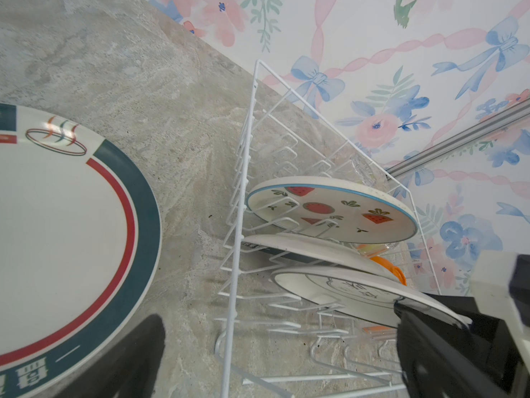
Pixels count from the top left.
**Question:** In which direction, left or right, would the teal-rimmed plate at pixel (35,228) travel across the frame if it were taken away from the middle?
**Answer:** Left

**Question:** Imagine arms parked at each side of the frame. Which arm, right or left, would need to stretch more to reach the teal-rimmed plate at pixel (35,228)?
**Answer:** Right

